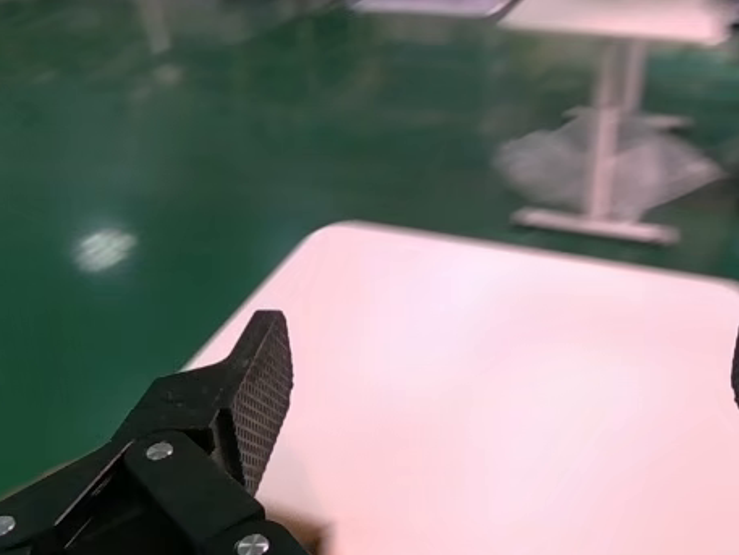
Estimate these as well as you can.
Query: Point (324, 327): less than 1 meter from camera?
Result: Yep.
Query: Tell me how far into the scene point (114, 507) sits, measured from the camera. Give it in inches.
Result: 4.2 inches.
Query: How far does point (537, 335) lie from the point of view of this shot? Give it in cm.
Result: 75.2 centimeters.
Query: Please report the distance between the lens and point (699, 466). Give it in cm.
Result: 59.2 centimeters.
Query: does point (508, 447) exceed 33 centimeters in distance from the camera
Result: Yep.
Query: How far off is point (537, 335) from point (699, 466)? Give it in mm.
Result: 222 millimeters.
